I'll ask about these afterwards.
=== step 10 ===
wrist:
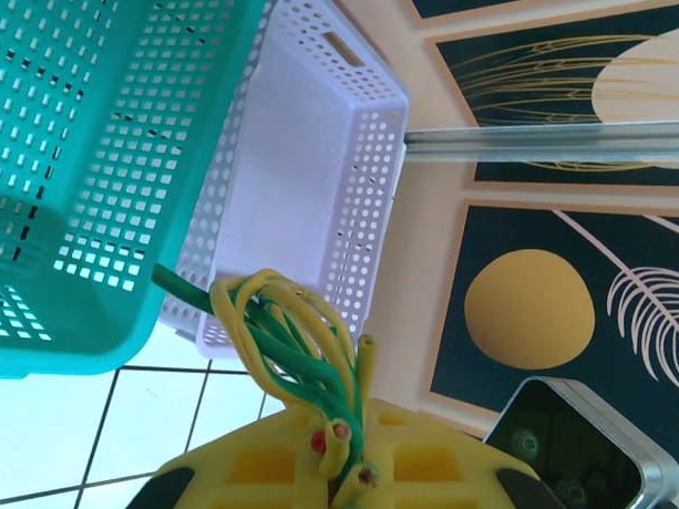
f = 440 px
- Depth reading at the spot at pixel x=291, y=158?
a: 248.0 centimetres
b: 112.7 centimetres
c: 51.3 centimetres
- c
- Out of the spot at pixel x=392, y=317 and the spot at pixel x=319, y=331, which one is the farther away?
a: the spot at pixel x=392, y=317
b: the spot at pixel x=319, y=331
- a
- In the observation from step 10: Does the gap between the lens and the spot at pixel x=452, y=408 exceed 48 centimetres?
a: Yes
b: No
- a
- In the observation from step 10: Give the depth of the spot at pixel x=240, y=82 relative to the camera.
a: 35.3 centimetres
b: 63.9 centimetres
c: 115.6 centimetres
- a
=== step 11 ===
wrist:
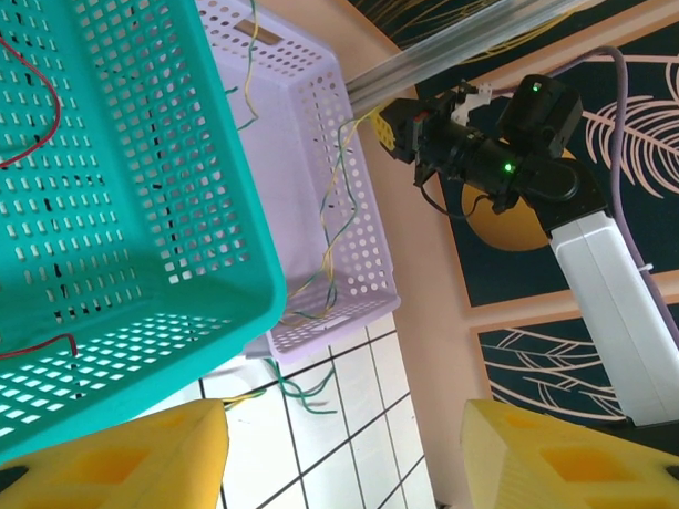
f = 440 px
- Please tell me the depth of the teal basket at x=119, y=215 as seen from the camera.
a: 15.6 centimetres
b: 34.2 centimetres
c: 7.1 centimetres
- b
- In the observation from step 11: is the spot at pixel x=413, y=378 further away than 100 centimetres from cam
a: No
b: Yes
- a
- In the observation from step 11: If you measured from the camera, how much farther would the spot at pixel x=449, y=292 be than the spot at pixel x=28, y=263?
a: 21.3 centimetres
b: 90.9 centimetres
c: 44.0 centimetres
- c
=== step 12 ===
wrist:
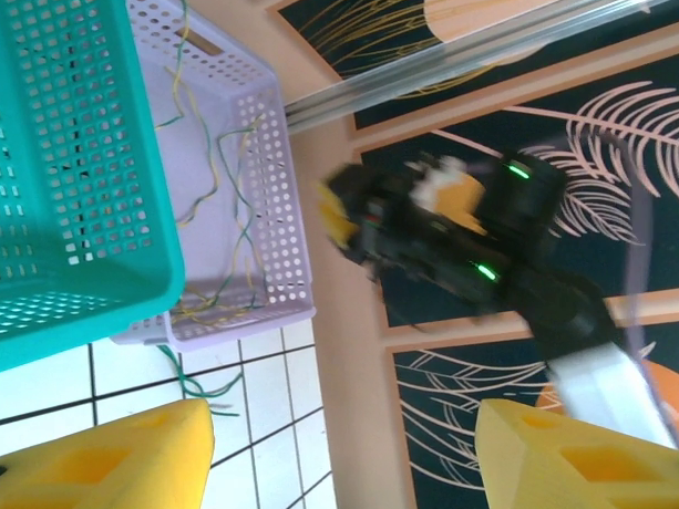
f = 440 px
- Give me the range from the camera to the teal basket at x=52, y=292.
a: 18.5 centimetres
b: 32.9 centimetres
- b
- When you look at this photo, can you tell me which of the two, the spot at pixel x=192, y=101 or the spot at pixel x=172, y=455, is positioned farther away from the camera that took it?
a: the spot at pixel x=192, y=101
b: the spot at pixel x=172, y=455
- a
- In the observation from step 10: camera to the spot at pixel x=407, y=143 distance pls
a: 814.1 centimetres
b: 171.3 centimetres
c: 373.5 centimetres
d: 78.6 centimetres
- d
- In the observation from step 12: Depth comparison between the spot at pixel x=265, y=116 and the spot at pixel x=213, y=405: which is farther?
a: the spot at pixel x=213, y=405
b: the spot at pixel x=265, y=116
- b
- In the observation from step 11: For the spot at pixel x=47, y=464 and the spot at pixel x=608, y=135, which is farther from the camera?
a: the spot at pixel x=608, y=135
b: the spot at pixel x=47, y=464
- a
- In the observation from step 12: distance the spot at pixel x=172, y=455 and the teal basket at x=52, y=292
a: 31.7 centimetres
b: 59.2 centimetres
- a
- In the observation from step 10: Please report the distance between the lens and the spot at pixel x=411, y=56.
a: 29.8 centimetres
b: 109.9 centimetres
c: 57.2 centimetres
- c
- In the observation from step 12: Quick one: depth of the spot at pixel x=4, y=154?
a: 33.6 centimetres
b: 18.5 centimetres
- a
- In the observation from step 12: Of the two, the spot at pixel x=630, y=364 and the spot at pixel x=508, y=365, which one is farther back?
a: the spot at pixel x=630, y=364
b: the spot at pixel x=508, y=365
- b
